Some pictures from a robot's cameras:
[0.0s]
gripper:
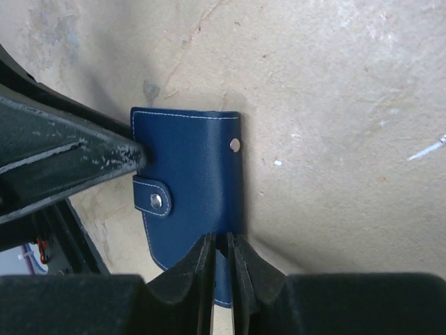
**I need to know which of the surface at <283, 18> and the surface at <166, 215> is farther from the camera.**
The surface at <166, 215>

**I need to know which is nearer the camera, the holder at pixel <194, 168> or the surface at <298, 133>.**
The surface at <298, 133>

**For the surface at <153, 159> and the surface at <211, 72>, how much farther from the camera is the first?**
2.4cm

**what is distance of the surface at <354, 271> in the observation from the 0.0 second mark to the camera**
12.4cm

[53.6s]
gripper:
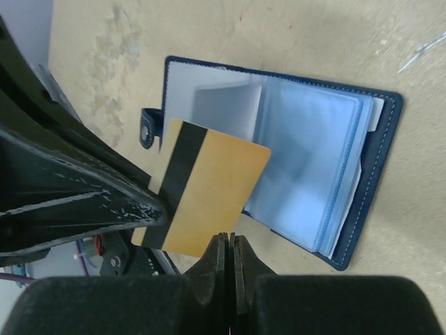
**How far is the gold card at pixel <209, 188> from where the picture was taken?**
16.5cm

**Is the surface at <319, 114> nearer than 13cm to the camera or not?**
Nope

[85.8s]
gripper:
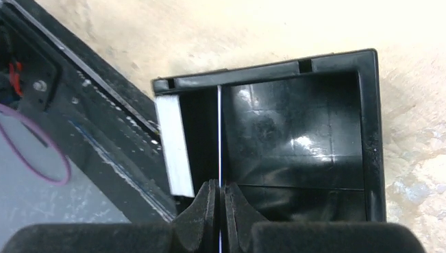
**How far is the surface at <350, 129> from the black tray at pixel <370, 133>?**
7.8cm

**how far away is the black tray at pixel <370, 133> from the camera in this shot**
15.3cm

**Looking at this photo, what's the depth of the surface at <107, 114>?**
34.2cm

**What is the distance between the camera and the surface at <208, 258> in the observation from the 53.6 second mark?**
10.4cm

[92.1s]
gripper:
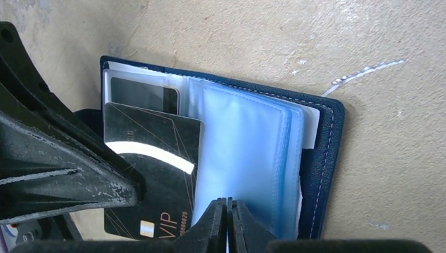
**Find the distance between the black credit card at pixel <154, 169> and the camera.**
17.2cm

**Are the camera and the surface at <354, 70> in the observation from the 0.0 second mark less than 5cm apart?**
Nope

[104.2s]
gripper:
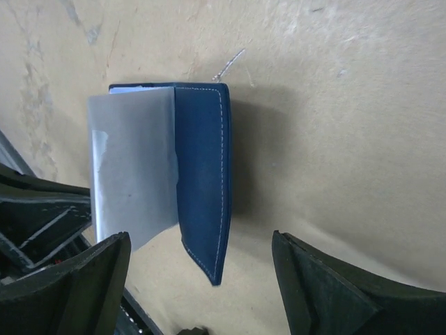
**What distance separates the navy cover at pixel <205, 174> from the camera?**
16.6cm

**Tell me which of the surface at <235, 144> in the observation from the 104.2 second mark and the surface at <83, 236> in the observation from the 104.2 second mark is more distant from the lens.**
The surface at <83, 236> in the observation from the 104.2 second mark

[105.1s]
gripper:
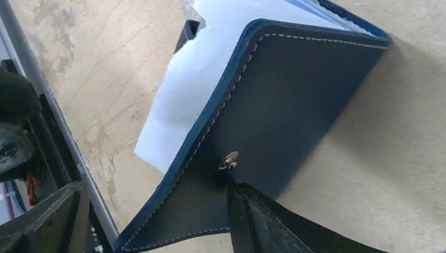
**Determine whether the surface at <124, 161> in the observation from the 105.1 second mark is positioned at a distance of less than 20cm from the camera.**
Nope

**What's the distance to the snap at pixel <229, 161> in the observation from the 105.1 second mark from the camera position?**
13.3cm

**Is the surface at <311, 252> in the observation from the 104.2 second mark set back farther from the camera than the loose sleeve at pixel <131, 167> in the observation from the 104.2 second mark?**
Nope

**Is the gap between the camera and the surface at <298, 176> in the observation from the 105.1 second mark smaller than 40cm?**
Yep

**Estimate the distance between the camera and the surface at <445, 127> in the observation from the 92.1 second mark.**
9.9cm

